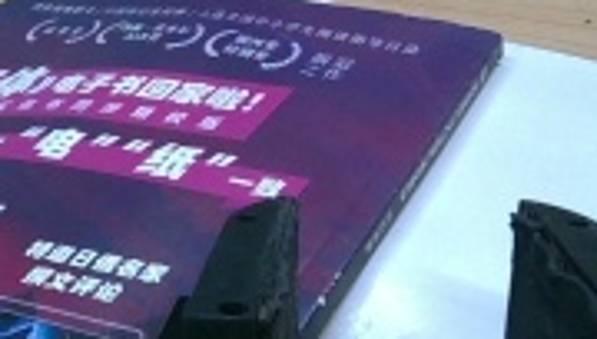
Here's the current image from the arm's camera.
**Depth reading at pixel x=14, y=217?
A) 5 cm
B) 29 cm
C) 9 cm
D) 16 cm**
D)

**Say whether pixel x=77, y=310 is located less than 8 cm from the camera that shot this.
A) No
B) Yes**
A)

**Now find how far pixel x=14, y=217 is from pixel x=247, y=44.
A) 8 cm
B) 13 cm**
A)

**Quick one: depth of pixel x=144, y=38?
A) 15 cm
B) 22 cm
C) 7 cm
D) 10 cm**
B)

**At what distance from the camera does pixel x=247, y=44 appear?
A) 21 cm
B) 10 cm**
A)

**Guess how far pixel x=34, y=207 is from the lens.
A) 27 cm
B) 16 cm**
B)

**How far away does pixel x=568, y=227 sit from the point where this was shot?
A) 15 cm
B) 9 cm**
B)

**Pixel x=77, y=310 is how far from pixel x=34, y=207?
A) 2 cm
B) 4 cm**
B)

